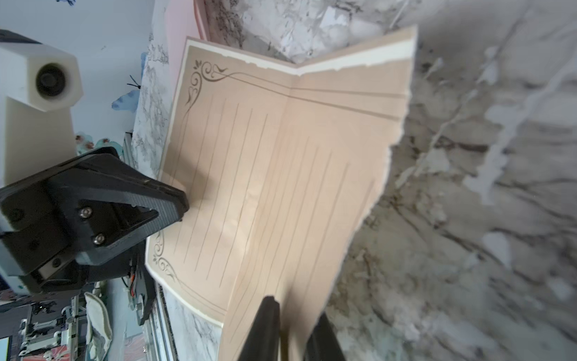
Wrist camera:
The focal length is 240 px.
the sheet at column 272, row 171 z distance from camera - 13.5 cm
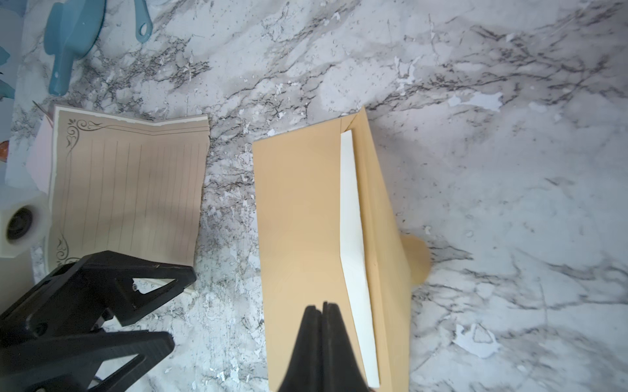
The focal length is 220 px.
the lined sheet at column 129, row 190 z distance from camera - 28.0 cm
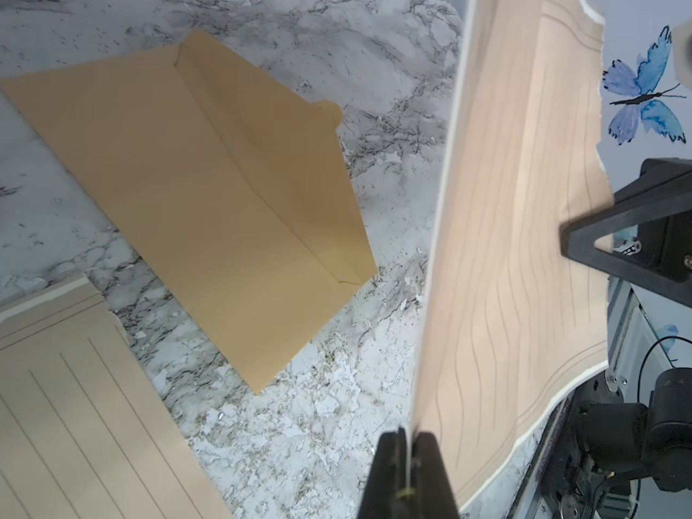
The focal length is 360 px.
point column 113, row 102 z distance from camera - 25.5 cm
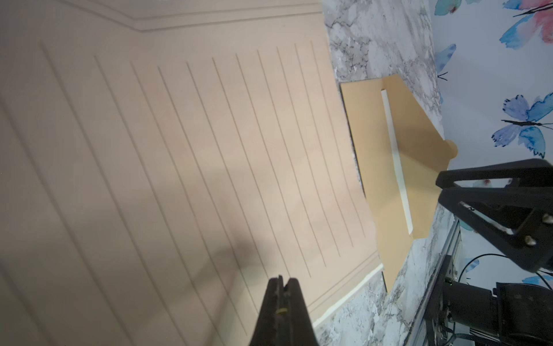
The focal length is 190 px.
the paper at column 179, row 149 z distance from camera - 8.7 cm
